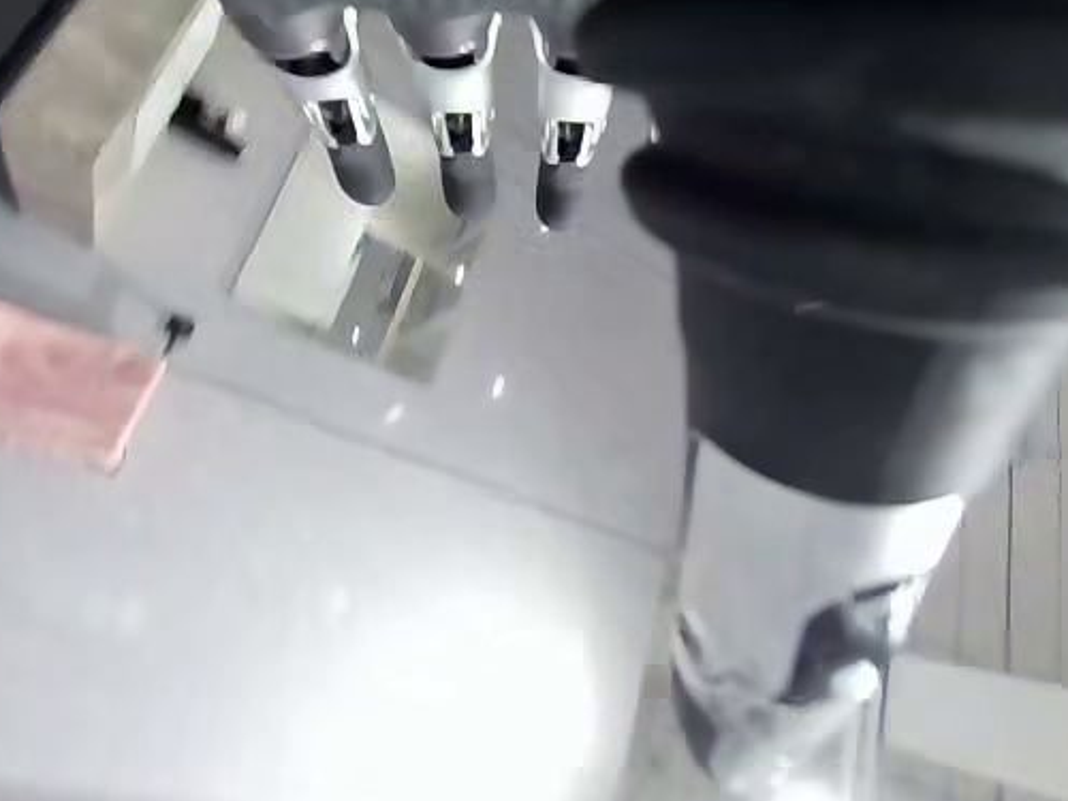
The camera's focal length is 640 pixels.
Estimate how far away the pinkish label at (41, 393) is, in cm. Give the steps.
Real size ≈ 24.0 cm
Endpoints: (23, 452), (64, 326)
Size in the image = sqrt((64 - 23)^2 + (452 - 326)^2) = 133 px
Depth = focal length * real size / size in the image = 640 * 24.0 / 133 = 115.5 cm
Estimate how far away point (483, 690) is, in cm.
158.6
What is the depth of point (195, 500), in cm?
132.5
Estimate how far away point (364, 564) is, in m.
1.479
